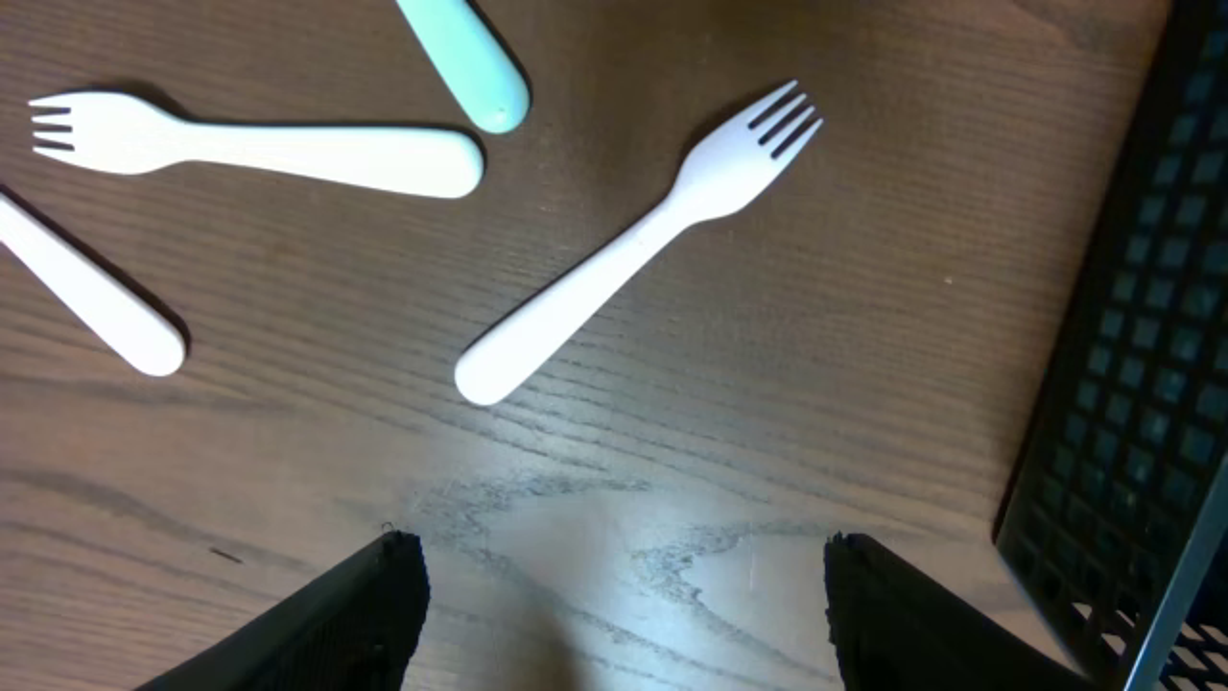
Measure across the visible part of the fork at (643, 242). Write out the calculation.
True span ~ 16.0 cm
Opposite edges: (466, 398), (805, 101)
Span in pixels = sqrt((805 - 466)**2 + (398 - 101)**2) = 451 px
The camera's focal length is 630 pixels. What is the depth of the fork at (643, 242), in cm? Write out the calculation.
Distance from the camera = focal length * true span / span in pixels = 630 * 16.0 / 451 = 22.4 cm
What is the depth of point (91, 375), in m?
0.240
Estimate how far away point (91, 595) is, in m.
0.264
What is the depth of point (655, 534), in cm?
24.9
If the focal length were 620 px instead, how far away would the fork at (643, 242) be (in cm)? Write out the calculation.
Distance from the camera = focal length * true span / span in pixels = 620 * 16.0 / 451 = 22.0 cm
